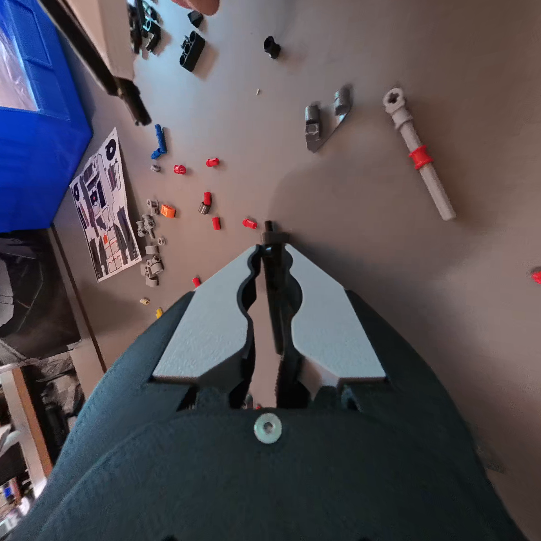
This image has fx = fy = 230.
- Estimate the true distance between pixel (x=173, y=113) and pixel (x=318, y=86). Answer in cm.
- 13.3 cm
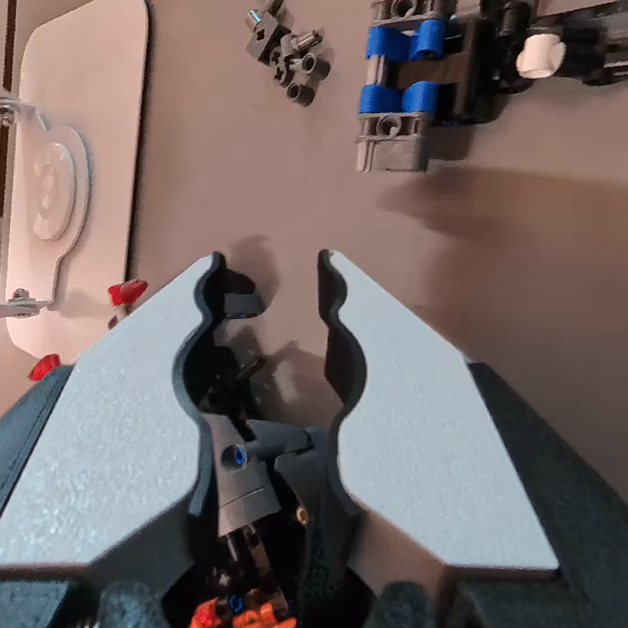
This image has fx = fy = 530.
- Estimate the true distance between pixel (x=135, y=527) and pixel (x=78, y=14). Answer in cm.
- 34.9 cm
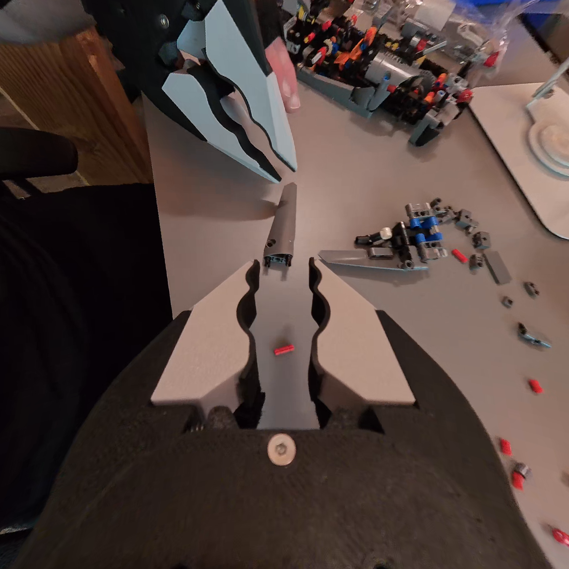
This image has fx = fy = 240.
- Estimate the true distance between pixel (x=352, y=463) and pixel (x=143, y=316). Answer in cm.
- 30.7 cm
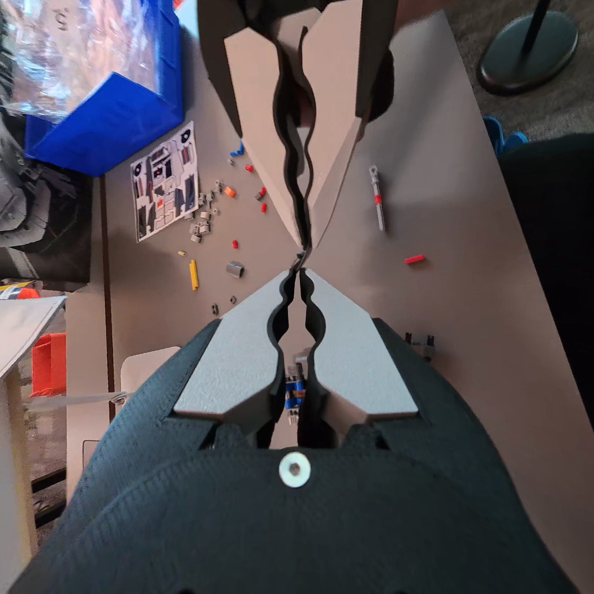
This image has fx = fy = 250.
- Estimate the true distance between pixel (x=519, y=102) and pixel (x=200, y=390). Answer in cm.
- 124.3 cm
